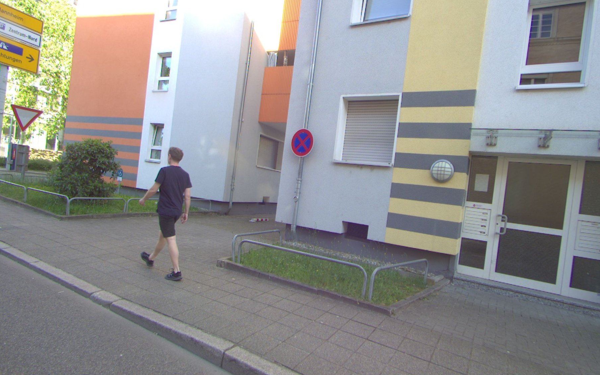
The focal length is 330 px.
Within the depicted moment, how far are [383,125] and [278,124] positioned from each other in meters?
7.11

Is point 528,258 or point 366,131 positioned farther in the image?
point 366,131

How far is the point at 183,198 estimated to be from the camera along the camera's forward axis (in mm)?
4696

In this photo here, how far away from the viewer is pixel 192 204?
15.7 feet

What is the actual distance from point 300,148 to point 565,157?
4.64 meters

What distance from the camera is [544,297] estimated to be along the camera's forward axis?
503 centimetres

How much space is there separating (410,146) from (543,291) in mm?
3180

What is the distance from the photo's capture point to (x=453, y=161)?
5.75 metres

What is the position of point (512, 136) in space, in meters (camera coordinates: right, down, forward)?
(3.48, -0.80, 5.37)

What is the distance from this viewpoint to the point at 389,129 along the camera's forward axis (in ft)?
21.9

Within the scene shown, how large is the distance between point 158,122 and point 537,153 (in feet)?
41.9

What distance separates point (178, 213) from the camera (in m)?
4.56

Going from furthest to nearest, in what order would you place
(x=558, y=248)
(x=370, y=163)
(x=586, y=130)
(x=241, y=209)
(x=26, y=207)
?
(x=241, y=209)
(x=26, y=207)
(x=370, y=163)
(x=558, y=248)
(x=586, y=130)

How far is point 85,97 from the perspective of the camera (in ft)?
51.3

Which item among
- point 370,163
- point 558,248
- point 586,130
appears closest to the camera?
point 586,130

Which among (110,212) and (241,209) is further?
(241,209)

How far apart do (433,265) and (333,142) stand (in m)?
3.03

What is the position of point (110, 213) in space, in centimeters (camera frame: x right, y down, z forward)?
(-513, 68, 896)

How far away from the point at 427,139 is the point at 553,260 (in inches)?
109

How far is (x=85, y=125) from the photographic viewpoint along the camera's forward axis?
15569 mm

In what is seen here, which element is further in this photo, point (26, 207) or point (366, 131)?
point (26, 207)

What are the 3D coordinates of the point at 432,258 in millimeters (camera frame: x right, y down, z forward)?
(2424, 1243, 5973)

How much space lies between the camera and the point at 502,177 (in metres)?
5.73
